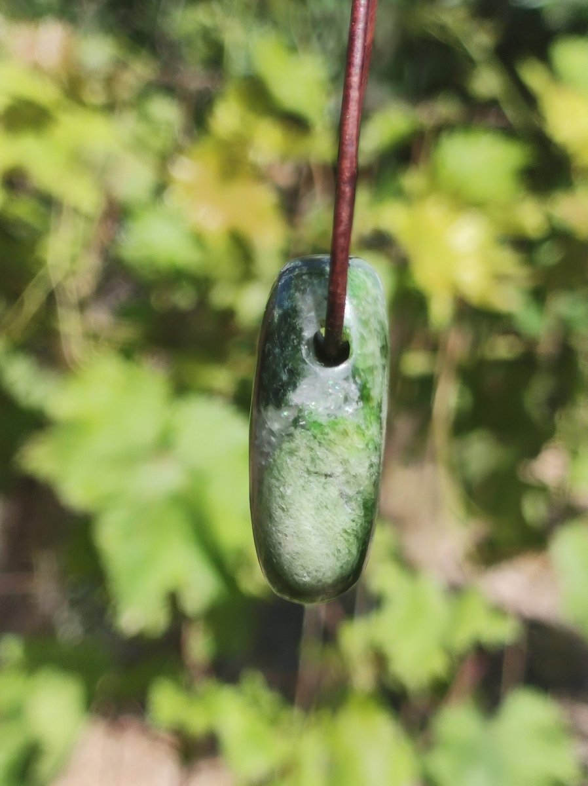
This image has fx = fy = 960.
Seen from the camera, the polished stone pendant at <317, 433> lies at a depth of 11 cm.
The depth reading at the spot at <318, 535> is 11 cm.
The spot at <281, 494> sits 11 cm from the camera.
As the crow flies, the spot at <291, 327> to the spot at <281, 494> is 2 cm.
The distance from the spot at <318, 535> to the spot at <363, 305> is 3 cm.
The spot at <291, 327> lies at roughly 11 cm from the camera.
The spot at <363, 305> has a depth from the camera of 11 cm.
